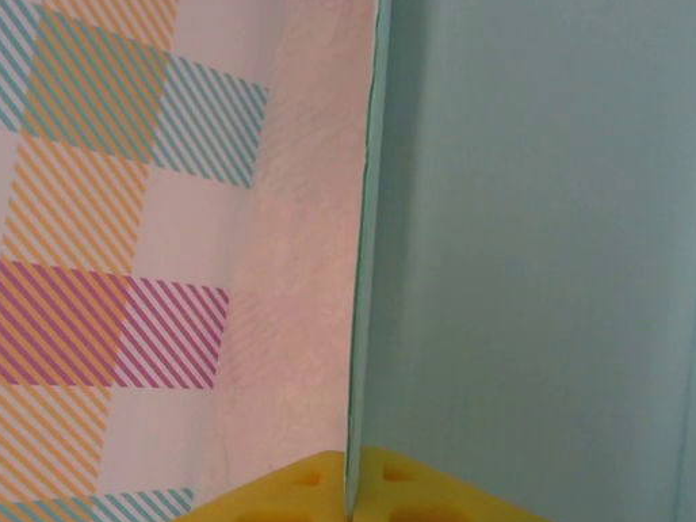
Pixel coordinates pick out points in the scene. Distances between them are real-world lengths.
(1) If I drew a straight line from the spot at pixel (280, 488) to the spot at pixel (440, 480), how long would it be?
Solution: 2.3 centimeters
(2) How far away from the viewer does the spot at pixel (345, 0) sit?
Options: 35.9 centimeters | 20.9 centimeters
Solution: 35.9 centimeters
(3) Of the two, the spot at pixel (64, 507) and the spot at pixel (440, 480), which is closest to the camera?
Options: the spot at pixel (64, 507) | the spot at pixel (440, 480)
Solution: the spot at pixel (440, 480)
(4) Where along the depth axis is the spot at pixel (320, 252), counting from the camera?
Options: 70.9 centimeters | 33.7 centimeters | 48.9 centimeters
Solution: 33.7 centimeters
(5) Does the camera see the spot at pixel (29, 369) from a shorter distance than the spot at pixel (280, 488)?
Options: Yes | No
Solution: No
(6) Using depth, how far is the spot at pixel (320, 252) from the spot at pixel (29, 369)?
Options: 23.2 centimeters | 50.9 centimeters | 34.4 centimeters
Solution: 23.2 centimeters
